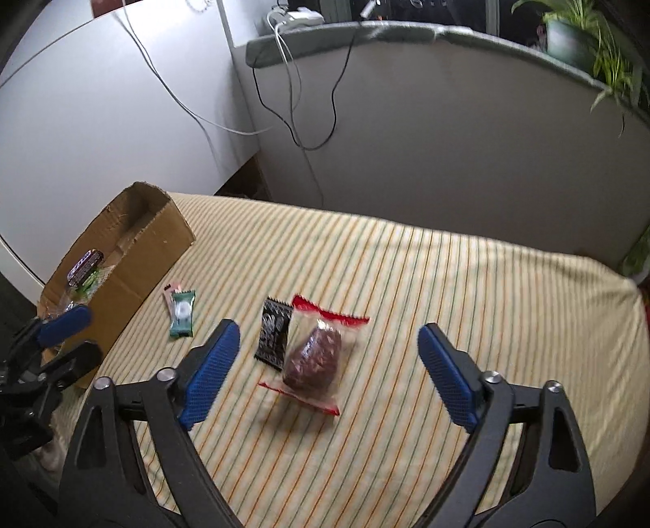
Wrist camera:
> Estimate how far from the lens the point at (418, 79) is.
approx. 35.7 cm
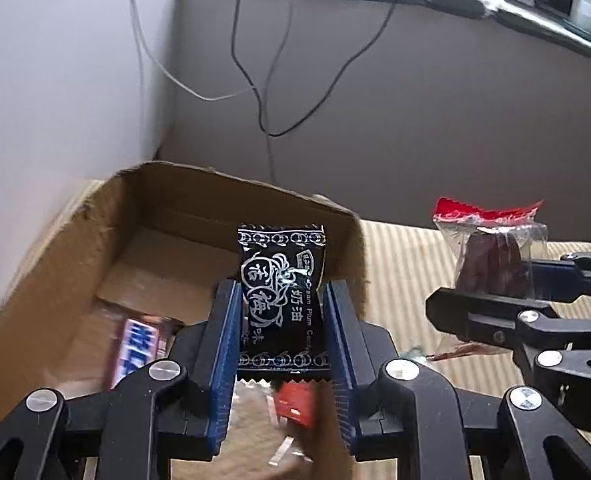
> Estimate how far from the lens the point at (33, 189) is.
approx. 26.4 cm
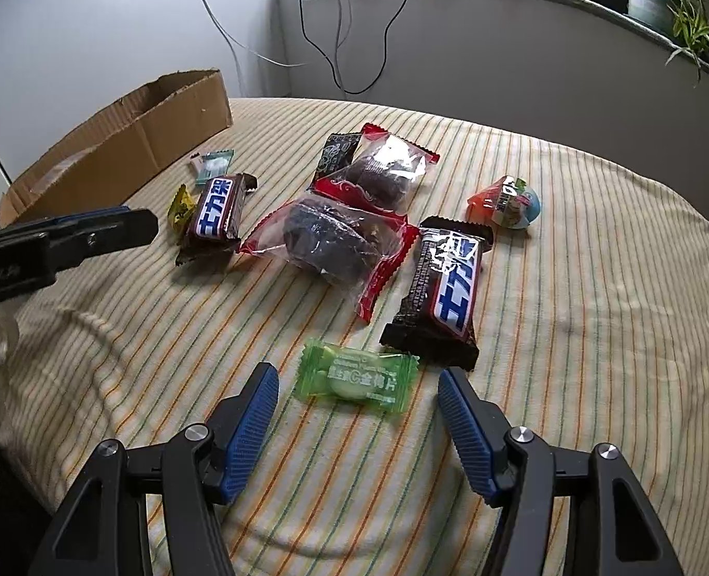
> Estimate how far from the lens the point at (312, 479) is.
approx. 10.3 cm
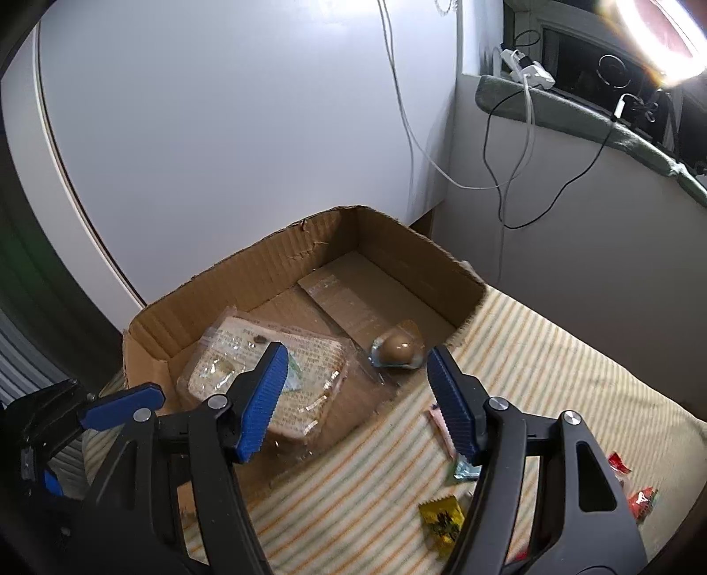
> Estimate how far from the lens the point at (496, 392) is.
approx. 18.5 cm
